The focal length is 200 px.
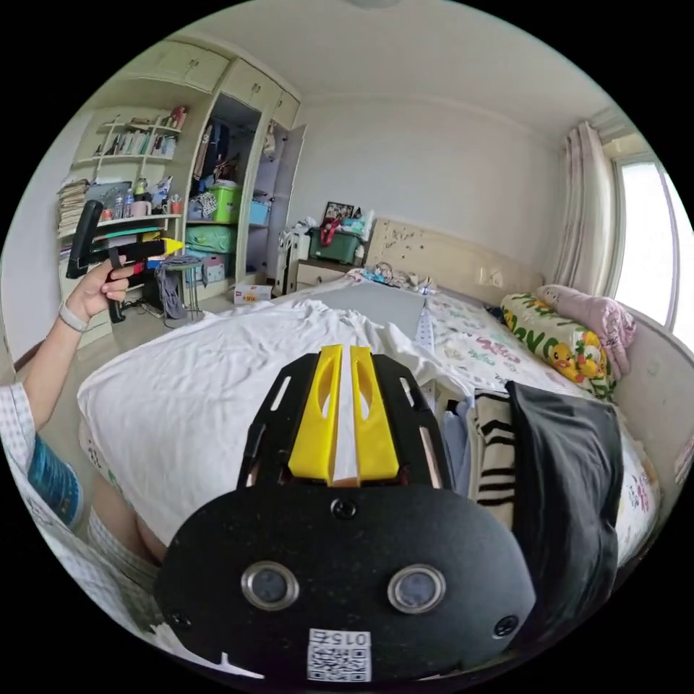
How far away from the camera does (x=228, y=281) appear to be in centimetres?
203.9

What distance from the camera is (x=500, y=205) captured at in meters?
1.436

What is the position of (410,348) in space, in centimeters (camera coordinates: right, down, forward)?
(14.3, -0.6, 45.1)

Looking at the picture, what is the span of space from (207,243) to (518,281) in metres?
3.275

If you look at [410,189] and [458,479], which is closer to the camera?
[458,479]

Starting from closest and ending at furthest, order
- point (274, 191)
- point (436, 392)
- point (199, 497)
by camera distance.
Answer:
point (199, 497) → point (436, 392) → point (274, 191)

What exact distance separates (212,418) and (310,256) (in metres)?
2.075

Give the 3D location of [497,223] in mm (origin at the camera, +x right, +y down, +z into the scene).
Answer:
(1562, -1325, 1537)

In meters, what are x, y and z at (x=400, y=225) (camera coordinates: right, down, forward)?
(0.549, -1.302, 1.844)

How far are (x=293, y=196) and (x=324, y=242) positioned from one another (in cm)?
91.6

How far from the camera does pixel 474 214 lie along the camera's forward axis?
1587mm

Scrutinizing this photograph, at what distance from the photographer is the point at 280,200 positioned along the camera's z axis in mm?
2052

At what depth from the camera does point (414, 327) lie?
0.723 metres

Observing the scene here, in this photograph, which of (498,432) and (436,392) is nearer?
(498,432)

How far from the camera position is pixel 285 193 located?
1982 mm

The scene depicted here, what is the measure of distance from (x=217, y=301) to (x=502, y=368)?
90.53 inches

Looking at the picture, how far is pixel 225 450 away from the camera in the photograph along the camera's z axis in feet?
0.630

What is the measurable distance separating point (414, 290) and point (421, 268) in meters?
0.623

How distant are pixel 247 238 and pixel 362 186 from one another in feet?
4.900

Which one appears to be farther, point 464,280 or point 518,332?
point 464,280

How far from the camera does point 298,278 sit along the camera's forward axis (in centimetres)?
185.5

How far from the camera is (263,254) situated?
2.464m

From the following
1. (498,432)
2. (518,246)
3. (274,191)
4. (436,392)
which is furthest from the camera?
(274,191)
